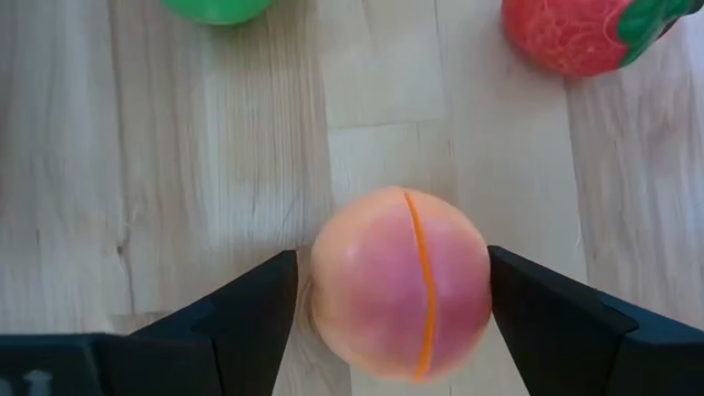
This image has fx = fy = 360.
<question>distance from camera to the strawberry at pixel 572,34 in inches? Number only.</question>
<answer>4.1</answer>
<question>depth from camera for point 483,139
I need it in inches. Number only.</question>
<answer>5.2</answer>
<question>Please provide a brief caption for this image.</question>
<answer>Gripper around a toy peach</answer>
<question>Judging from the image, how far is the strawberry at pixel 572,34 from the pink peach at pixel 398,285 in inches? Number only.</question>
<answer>3.6</answer>
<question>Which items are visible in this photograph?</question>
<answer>A toy peach, a red and green toy resembling a strawberry, part of a green object, and two black gripper fingers are visible on a wooden surface.</answer>
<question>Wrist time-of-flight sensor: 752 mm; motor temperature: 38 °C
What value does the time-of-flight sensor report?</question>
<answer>752 mm</answer>
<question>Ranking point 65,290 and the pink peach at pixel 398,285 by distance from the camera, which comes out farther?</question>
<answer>point 65,290</answer>
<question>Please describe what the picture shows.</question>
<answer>Two black gripper fingers are positioned on either side of a round pink and orange object on a light wooden surface, with a red and green object and a green object near the top edge.</answer>
